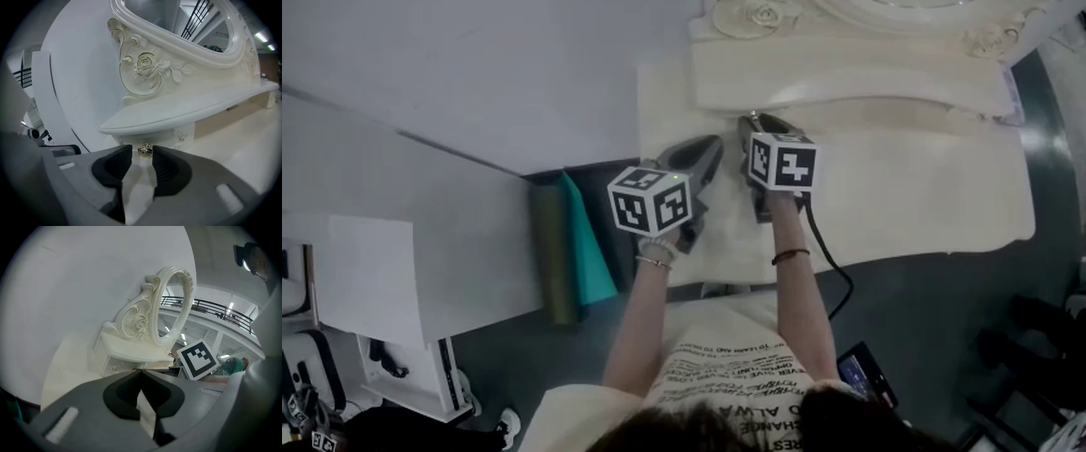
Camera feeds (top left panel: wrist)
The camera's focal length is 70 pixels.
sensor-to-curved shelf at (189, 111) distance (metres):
0.068
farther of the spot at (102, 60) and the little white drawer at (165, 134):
spot at (102, 60)
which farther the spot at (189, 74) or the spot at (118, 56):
spot at (118, 56)
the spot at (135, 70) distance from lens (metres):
0.159
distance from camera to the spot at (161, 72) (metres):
0.157
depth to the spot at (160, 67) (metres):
0.151
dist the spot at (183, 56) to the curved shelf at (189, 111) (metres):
0.163
